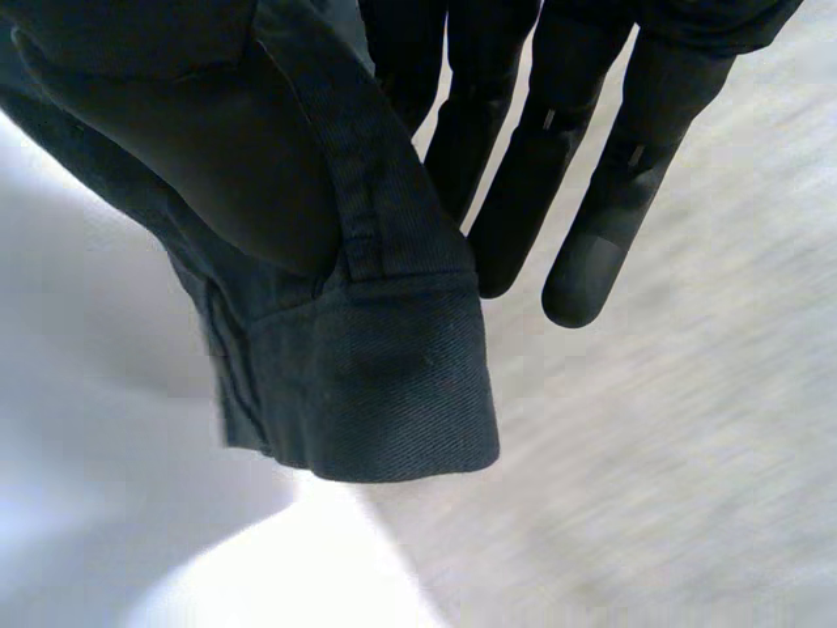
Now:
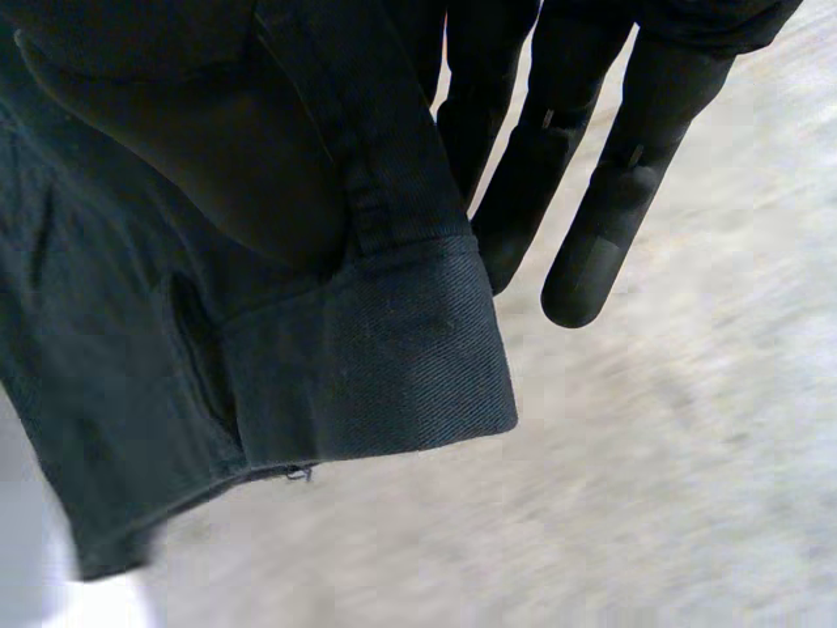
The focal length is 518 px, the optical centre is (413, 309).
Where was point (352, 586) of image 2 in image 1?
[593, 494]
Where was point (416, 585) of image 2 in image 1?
[657, 485]
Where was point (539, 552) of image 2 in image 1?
[785, 437]
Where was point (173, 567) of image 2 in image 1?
[425, 498]
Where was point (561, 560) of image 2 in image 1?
[814, 442]
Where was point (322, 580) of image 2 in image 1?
[562, 492]
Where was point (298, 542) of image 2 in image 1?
[532, 461]
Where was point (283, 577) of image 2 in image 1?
[525, 494]
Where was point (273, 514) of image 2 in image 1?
[503, 440]
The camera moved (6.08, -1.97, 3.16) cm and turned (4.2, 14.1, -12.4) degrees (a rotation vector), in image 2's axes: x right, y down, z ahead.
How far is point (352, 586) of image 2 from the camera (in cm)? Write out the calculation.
In image 1: (593, 494)
Lens distortion: small
With the camera's turn undone = (593, 494) rotated by (-4.2, -14.1, 12.4) degrees = (417, 549)
Disparity in x = 417 - 352 = 65 px
Pixels from centre = 417 - 413 = 4 px
Depth = (focal length * move right - pixels from centre * move ahead) / disparity = (518 * 6.08 - 4 * 3.16) / 65 = (3149.44 - 12.64) / 65 = 3136.8 / 65 = 48.3 cm
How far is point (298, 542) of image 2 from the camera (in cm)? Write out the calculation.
In image 1: (532, 461)
Lens distortion: small
With the camera's turn undone = (532, 461) rotated by (-4.2, -14.1, 12.4) degrees = (365, 509)
Disparity in x = 365 - 298 = 67 px
Pixels from centre = 365 - 413 = -48 px
Depth = (focal length * move right - pixels from centre * move ahead) / disparity = (518 * 6.08 - (-48) * 3.16) / 67 = (3149.44 - (-151.68)) / 67 = 3301.12 / 67 = 49.3 cm
